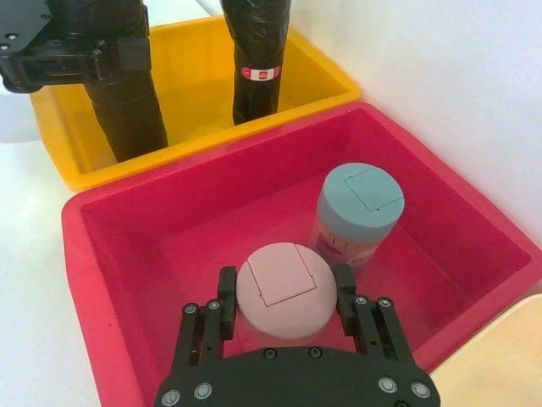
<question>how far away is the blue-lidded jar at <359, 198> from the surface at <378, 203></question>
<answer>0.4 inches</answer>
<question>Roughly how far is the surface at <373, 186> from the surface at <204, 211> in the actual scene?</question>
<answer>5.2 inches</answer>
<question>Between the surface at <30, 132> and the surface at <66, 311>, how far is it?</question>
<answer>7.7 inches</answer>
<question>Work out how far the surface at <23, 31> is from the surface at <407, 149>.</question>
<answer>9.9 inches</answer>
